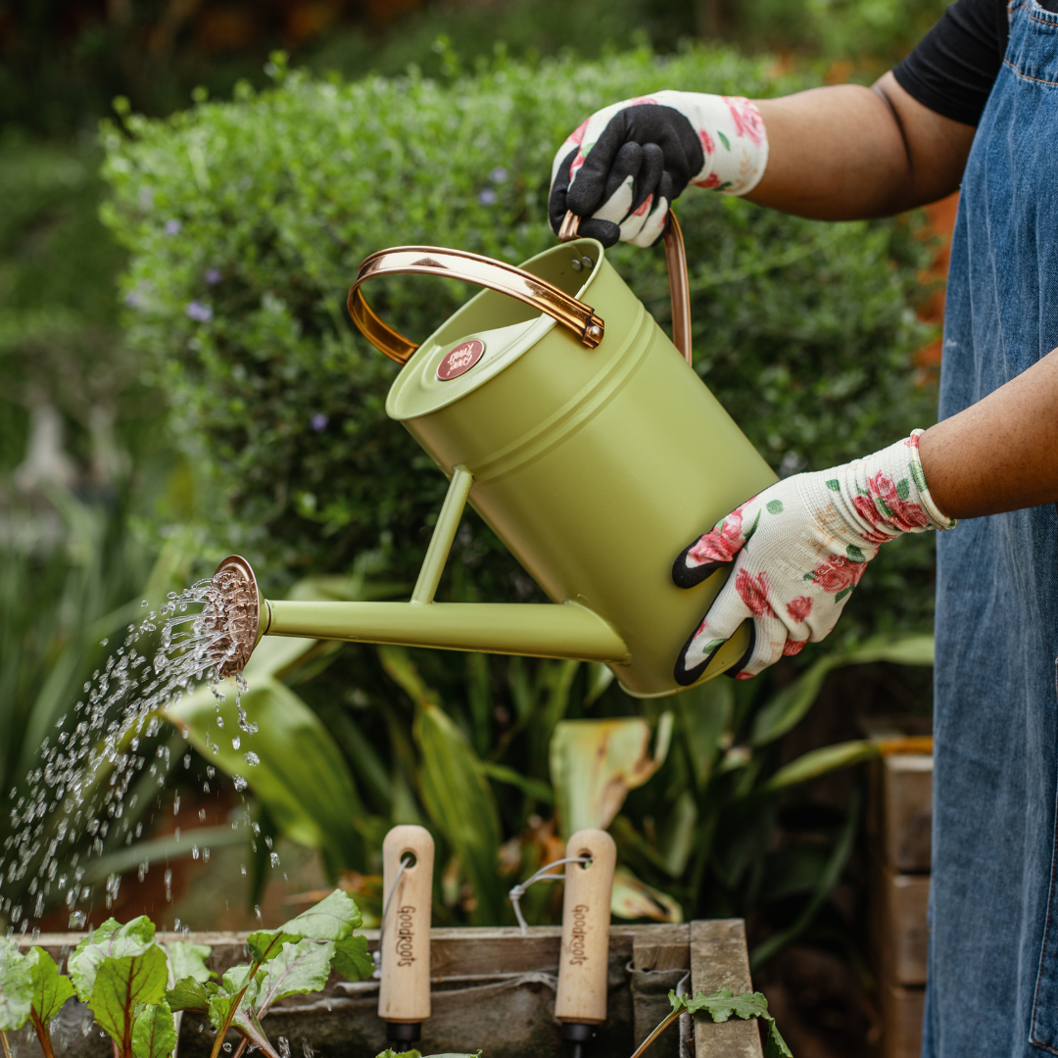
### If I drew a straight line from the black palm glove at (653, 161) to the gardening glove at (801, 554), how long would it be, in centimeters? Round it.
29 centimetres

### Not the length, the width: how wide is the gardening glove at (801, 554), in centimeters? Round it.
9 centimetres

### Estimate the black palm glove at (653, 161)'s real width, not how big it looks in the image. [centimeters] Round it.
10 centimetres

